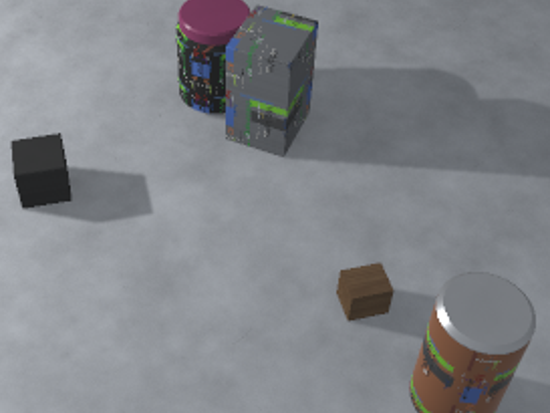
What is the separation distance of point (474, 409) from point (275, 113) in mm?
325

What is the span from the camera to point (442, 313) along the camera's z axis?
580 millimetres

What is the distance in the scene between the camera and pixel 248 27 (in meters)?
0.783

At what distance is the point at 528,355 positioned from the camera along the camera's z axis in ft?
2.306

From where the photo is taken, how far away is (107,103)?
0.879 meters

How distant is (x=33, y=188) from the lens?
2.499 feet

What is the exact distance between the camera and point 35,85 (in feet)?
2.931

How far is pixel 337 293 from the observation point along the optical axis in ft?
2.396

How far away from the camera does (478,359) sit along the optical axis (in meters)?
0.571

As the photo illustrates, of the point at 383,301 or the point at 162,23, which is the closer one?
the point at 383,301

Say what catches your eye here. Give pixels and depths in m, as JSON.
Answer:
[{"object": "box", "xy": [268, 79], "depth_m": 0.771}, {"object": "can", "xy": [470, 351], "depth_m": 0.568}, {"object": "block", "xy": [365, 291], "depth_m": 0.697}, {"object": "jar", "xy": [206, 47], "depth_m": 0.807}]

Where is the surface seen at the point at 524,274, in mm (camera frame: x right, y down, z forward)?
(217, 59, 756)

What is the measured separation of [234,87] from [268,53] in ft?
0.181

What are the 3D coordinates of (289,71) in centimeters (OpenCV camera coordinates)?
(1.2, -12.1, 75.5)

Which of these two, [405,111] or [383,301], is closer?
[383,301]

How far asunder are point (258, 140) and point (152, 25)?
0.237 metres

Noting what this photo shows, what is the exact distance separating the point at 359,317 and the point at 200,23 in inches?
12.44
